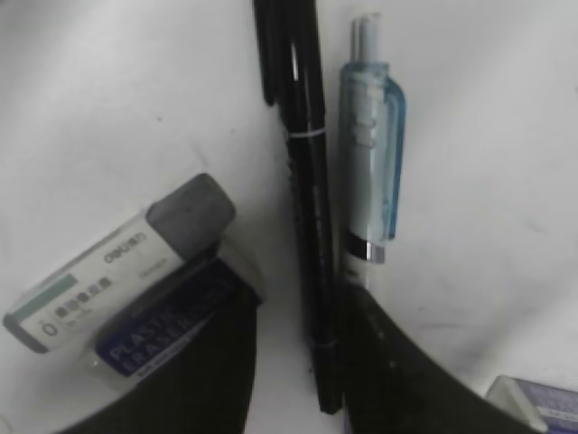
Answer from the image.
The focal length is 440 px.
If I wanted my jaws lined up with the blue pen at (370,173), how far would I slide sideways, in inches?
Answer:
Right 0.7 in.
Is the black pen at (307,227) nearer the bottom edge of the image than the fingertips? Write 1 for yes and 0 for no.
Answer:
0.
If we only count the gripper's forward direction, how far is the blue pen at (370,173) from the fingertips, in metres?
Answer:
0.009 m.
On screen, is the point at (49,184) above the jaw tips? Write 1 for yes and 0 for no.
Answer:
1.
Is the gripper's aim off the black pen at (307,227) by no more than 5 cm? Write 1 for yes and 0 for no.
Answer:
1
